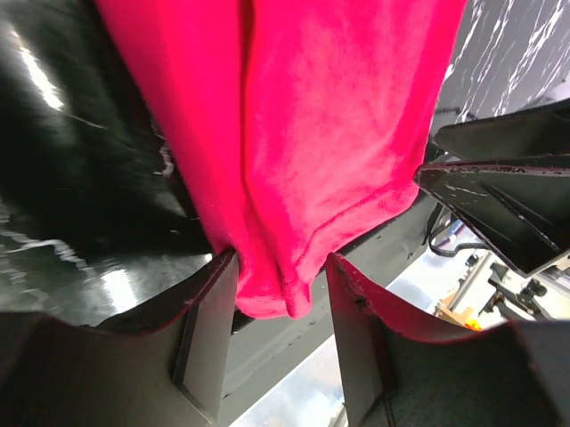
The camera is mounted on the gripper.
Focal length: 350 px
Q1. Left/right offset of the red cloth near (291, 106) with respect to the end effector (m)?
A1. 0.004 m right.

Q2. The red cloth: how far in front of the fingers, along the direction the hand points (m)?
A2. About 0.033 m.

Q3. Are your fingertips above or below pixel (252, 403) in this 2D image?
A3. Above.

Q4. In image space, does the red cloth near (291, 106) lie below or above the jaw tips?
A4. Above.

